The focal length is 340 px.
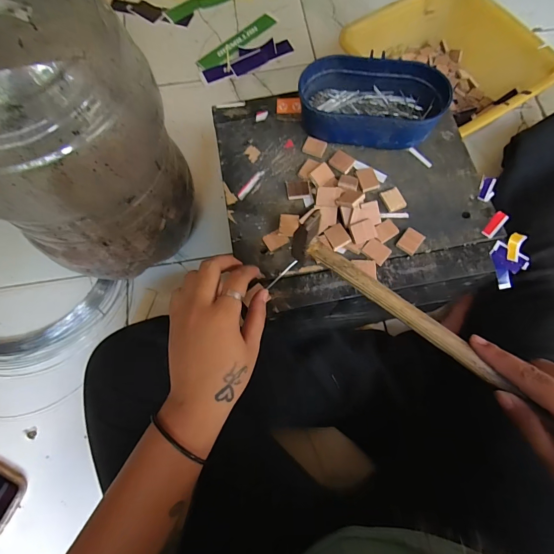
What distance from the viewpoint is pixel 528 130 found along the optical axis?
520 mm

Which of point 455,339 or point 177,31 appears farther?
point 177,31

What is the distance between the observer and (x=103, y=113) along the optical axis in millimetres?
297

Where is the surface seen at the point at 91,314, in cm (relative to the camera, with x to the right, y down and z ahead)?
(-29.7, 6.1, 53.7)

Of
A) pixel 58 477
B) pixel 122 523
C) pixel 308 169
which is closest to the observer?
pixel 122 523

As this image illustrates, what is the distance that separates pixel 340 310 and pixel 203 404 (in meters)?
0.197

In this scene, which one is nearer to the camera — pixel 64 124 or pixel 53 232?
pixel 64 124

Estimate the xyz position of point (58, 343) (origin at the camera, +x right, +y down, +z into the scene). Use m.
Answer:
(-0.337, 0.103, 0.520)

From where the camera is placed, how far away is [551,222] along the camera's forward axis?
47.0cm

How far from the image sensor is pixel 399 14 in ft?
1.914

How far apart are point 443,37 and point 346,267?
633 mm

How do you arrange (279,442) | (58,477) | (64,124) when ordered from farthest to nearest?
(58,477) → (279,442) → (64,124)

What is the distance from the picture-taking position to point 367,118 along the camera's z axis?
1.137ft

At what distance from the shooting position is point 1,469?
44.9cm

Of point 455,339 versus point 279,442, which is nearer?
point 455,339

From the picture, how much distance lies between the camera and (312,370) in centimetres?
42.2

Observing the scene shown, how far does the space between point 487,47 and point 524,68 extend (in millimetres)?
78

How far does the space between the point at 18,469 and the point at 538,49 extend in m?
0.994

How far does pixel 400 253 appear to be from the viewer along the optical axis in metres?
0.341

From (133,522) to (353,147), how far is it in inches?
15.78

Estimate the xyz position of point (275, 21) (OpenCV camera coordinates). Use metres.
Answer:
(-0.004, -0.568, 0.746)

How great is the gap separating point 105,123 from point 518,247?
409 mm

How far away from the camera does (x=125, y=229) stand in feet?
1.374
